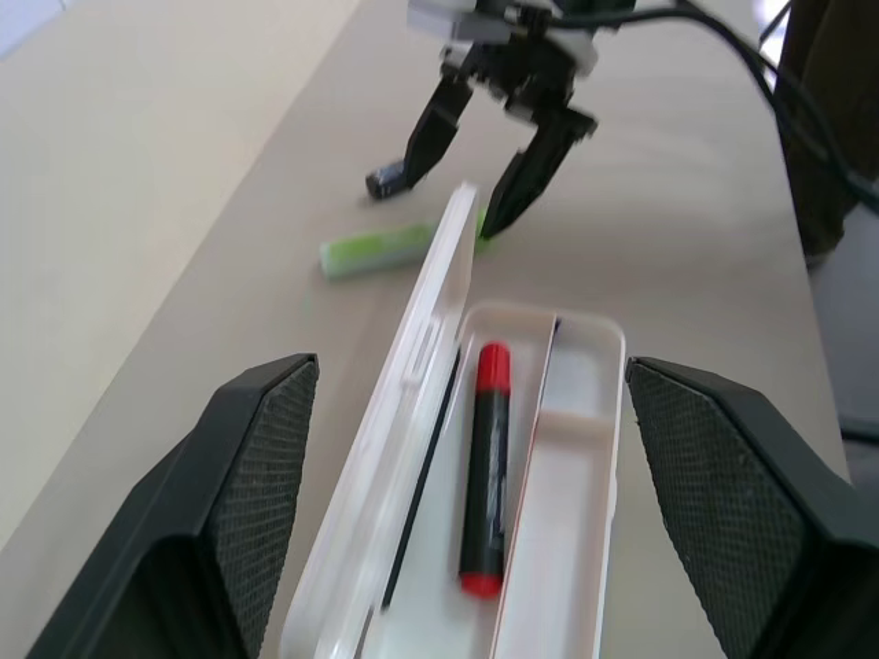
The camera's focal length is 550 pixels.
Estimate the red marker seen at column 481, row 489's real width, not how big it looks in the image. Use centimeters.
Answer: Around 1.6 cm.
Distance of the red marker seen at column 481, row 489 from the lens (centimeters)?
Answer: Around 23.6 cm.
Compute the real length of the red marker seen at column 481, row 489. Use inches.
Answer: Around 4.7 in.
